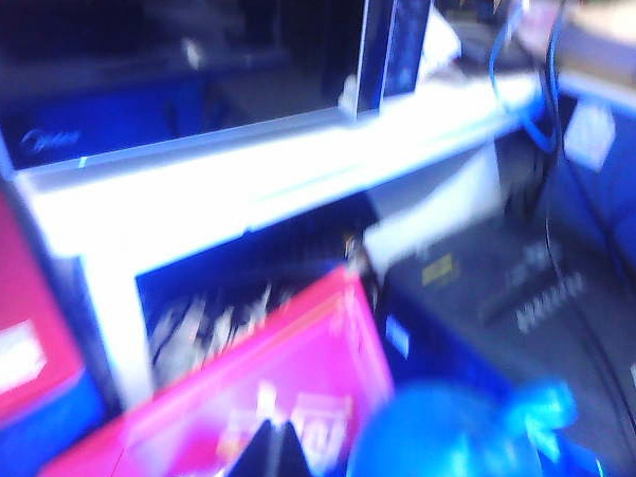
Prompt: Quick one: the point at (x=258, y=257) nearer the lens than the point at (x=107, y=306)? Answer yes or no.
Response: No.

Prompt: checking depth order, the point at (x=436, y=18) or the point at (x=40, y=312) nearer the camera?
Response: point at (x=40, y=312)

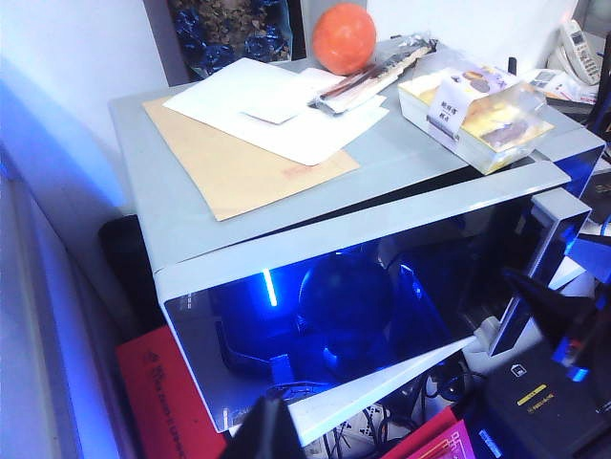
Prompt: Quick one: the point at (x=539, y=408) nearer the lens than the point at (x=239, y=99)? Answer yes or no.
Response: No.

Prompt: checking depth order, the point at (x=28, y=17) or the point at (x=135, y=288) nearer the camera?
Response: point at (x=28, y=17)

